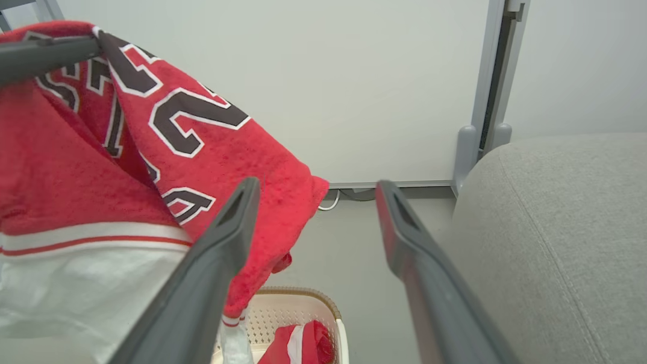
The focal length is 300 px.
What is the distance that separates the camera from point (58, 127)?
0.475 ft

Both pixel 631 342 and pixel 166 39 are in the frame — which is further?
pixel 166 39

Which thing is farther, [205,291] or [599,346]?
[599,346]

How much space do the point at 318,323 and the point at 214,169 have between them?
42.1 cm

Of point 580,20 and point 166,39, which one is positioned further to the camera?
point 166,39

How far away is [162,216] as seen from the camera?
0.175 metres

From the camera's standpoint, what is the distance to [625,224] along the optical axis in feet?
0.895

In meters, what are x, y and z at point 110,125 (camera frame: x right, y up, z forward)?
(-0.123, 0.033, 0.164)

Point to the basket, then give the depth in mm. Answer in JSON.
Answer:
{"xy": [322, 307], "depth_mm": 487}

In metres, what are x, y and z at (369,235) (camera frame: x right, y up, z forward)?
(0.122, -0.144, 0.793)

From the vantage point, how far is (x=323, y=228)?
834mm

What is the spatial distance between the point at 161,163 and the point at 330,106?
1.980 ft

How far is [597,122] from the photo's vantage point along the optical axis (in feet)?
2.208

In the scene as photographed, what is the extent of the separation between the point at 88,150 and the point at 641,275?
40.8cm

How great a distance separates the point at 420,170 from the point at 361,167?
0.161 meters

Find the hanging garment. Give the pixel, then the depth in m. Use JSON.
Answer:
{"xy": [189, 133], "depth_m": 0.166}

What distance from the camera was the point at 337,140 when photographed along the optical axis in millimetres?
781

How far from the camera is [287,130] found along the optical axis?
77.9cm

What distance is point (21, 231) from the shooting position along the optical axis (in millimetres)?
144
